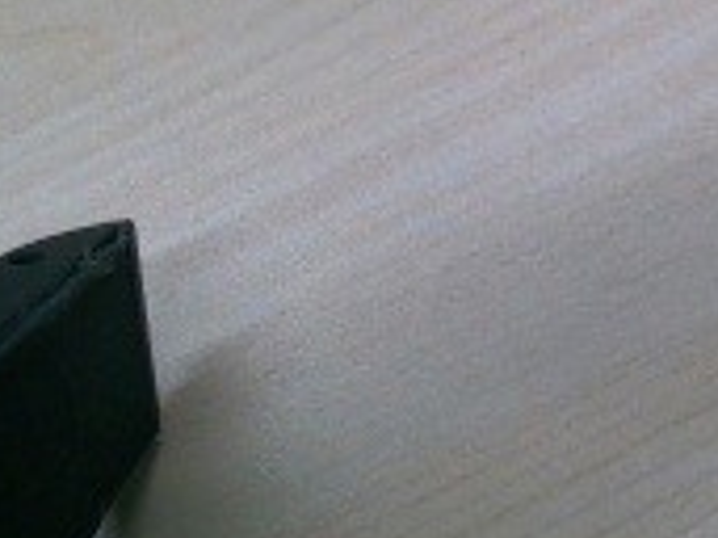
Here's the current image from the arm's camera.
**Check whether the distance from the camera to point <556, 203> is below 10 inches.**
Yes.

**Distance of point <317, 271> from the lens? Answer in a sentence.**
The z-distance from the camera to point <317, 271> is 4.4 inches.

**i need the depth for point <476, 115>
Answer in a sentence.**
Seen from the camera, point <476, 115> lies at a depth of 4.5 inches.

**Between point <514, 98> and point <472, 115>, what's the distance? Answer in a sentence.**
Point <514, 98> and point <472, 115> sit about 0.2 inches from each other.

